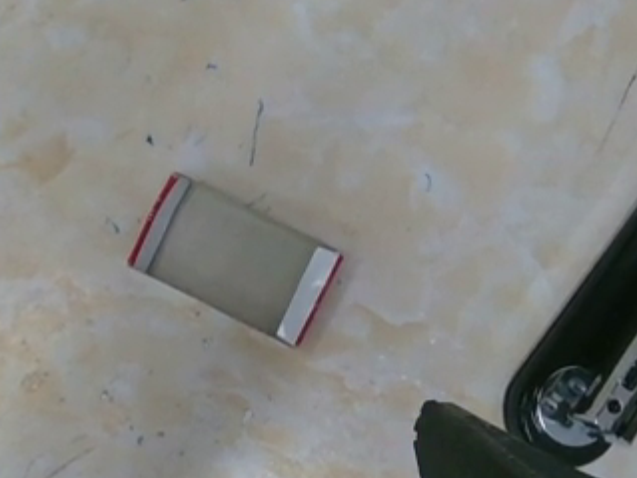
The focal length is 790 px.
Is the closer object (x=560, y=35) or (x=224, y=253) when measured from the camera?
(x=224, y=253)

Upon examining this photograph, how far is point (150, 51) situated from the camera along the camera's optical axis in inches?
11.37

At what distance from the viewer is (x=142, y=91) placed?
286 mm

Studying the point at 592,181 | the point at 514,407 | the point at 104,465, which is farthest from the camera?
the point at 592,181

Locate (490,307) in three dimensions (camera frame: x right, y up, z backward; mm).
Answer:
(62, -26, -299)

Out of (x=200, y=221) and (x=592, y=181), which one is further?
(x=592, y=181)

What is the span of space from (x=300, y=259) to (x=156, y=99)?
0.258 ft

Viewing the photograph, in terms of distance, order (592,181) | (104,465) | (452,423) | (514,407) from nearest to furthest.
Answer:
(452,423)
(104,465)
(514,407)
(592,181)

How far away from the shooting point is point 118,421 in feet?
0.89

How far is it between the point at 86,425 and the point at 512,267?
0.17 metres

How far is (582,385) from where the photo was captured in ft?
0.95

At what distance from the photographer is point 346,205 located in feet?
0.97

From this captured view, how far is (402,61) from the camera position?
30.4 cm

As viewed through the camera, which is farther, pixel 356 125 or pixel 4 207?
pixel 356 125

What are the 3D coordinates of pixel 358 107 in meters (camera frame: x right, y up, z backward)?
(0.014, 0.048, -0.299)

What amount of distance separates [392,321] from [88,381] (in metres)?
0.11

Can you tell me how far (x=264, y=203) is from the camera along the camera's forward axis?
0.949 ft

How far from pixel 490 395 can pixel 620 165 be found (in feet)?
0.33

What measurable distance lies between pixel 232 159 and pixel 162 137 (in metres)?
0.03

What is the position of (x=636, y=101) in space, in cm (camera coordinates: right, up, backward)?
(11.8, 5.1, -31.8)

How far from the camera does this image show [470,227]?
11.86 inches

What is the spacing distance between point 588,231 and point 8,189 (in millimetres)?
215

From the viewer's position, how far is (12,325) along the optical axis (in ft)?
0.88
